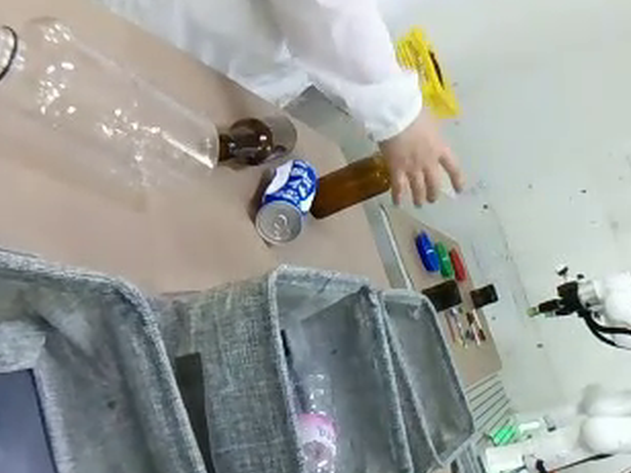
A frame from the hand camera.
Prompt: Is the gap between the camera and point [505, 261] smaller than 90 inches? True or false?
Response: False

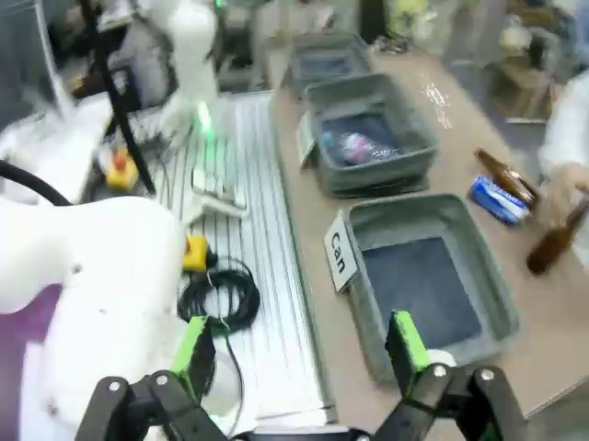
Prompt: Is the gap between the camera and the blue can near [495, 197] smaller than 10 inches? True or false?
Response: False

